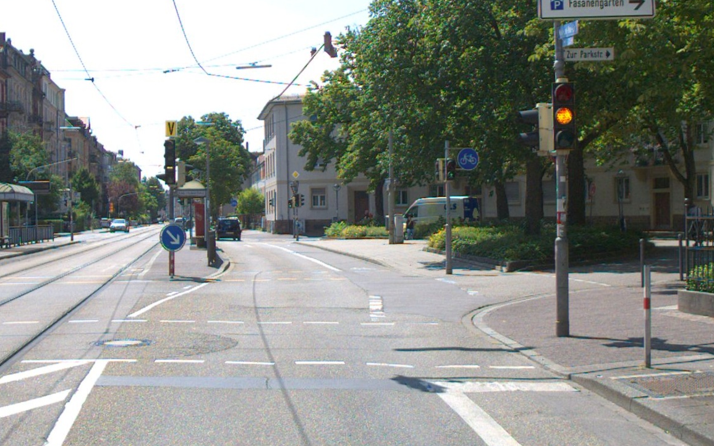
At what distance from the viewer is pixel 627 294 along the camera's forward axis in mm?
20087

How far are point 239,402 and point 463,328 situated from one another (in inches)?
271

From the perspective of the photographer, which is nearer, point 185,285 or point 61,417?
point 61,417

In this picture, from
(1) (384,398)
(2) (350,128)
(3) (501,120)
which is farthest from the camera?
(2) (350,128)

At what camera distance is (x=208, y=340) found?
12.5 m

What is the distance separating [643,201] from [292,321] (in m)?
53.7

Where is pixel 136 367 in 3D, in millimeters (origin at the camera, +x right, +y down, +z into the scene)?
(-2242, 1406, 10077)

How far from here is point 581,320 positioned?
1489 centimetres

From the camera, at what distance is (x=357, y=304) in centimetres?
1876

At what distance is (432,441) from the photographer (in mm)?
6961

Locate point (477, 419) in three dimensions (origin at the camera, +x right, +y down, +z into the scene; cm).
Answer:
(95, 148, 799)

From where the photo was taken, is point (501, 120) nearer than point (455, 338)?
No

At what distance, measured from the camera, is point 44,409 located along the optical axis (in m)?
7.77

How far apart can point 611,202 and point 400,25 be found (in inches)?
1512

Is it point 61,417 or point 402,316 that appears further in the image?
point 402,316

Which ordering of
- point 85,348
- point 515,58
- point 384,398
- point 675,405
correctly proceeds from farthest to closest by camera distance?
point 515,58 > point 85,348 > point 384,398 > point 675,405

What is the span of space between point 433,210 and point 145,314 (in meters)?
48.5

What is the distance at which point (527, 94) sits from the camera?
106ft

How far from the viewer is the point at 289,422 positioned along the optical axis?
754cm

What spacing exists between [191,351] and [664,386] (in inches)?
204

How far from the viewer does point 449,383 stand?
9.63m

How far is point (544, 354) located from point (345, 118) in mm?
60713

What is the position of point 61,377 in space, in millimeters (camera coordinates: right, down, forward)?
(-2836, 1413, 9441)
